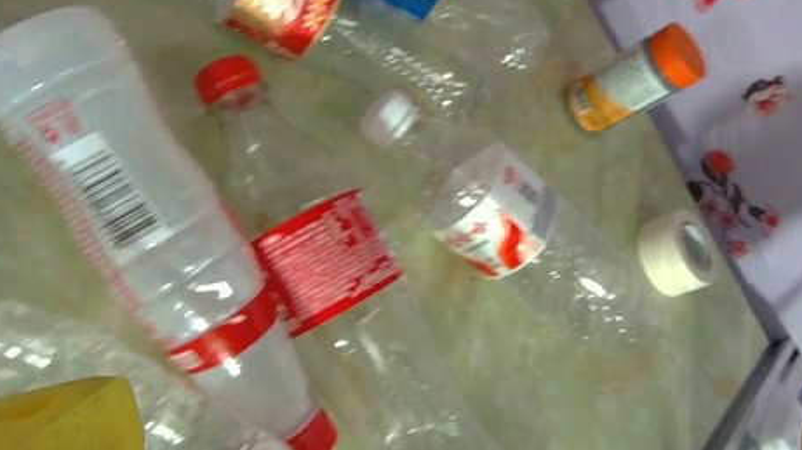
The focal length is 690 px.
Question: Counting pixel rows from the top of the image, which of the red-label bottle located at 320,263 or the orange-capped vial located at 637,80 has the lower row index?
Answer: The orange-capped vial

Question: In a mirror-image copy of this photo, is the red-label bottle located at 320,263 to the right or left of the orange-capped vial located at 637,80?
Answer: Right

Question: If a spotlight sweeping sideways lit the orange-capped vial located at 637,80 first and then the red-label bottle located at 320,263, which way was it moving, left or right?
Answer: Left

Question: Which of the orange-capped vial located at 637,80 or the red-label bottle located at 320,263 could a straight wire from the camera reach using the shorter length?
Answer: The red-label bottle

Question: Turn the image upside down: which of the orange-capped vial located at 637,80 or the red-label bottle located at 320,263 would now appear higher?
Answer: The red-label bottle

